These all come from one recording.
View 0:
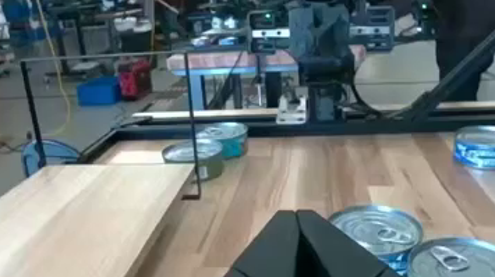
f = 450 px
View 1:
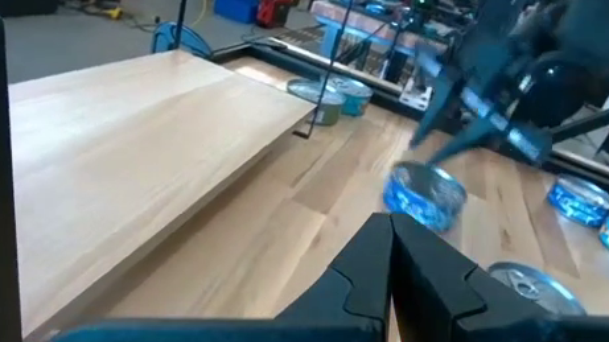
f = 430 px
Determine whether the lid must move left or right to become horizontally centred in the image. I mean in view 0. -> Left.
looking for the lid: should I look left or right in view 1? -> Right.
